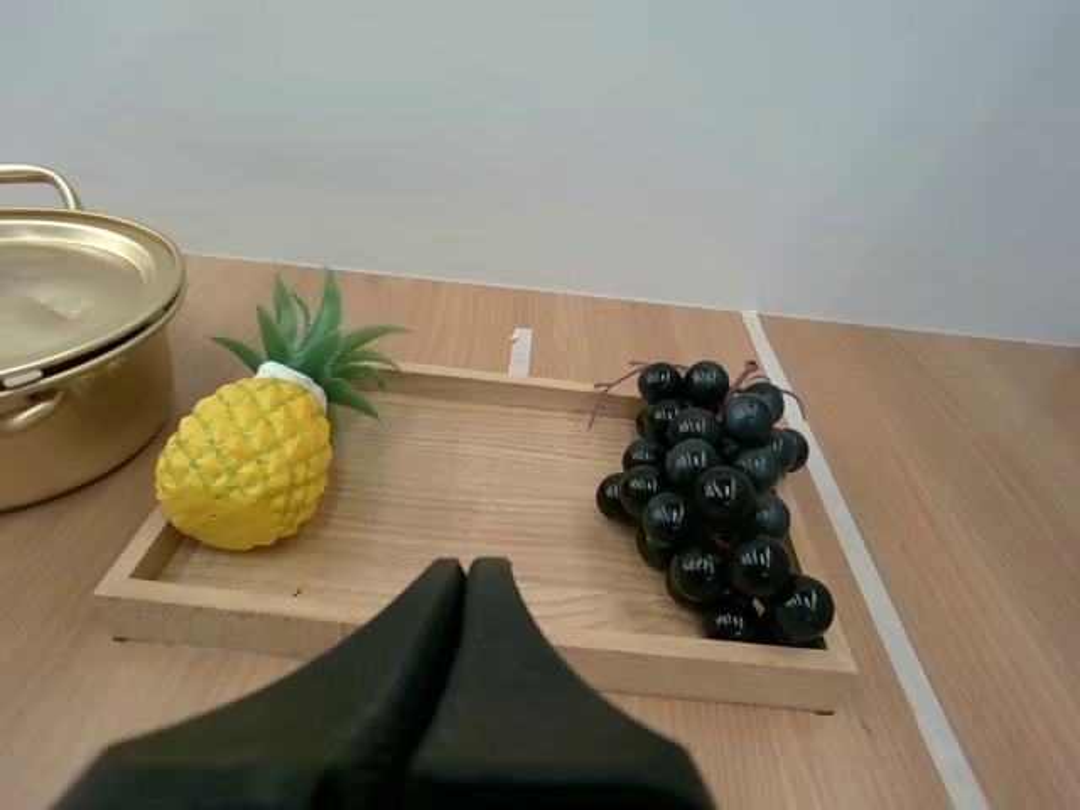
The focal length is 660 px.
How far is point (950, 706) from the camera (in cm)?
24.2
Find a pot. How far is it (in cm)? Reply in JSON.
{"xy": [91, 282], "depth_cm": 29.1}
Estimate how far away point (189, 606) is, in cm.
21.9
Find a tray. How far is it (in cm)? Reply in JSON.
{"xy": [481, 464], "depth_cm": 31.1}
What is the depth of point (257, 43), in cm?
38.8
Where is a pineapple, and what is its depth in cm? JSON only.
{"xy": [245, 463], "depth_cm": 22.4}
